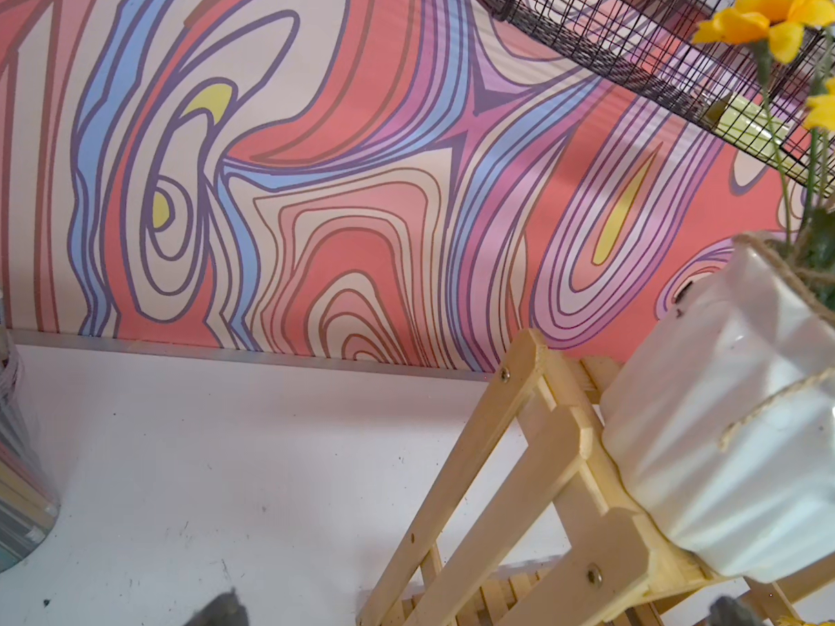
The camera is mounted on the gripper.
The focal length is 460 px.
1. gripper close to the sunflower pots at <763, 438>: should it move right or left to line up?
Right
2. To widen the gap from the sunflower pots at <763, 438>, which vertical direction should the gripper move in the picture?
Down
